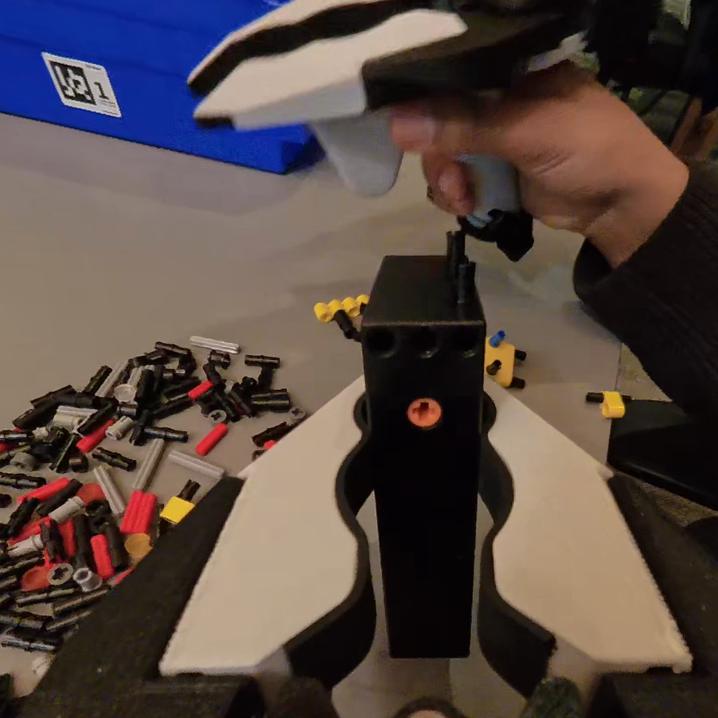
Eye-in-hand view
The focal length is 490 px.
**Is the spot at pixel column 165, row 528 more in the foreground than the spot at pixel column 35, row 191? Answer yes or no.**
Yes

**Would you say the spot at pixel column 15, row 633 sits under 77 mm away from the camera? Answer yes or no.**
No

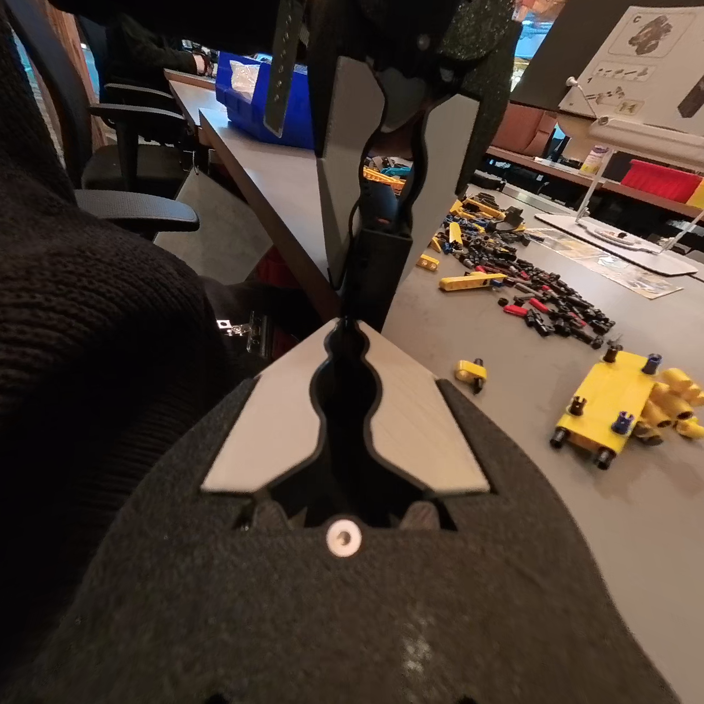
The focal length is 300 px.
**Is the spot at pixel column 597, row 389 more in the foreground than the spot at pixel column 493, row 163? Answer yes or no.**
Yes

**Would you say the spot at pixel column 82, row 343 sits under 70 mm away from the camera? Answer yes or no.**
No

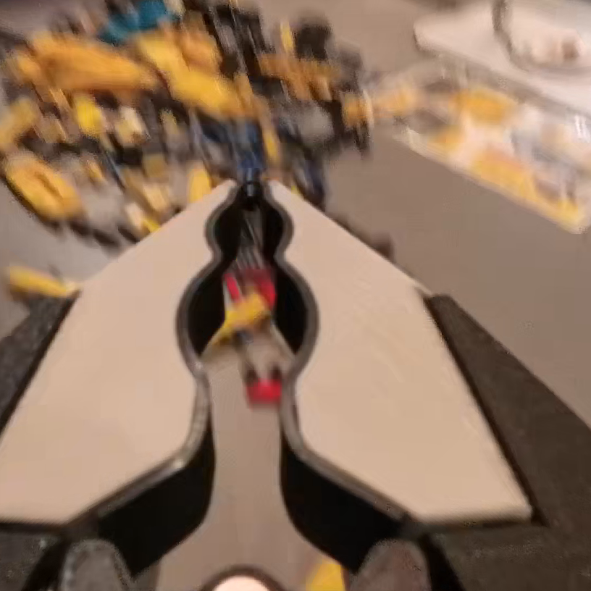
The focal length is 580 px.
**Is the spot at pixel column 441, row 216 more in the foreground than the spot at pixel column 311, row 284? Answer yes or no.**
No

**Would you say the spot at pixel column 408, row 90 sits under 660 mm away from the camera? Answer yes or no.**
Yes

